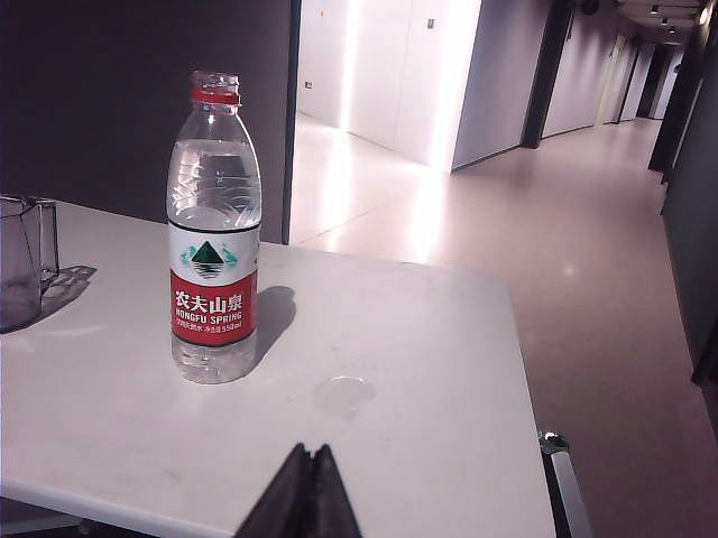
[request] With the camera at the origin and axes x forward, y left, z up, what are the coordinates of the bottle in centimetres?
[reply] [34.1, 10.1, 5.6]
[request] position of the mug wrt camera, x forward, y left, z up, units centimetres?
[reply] [42.6, 28.0, 4.0]
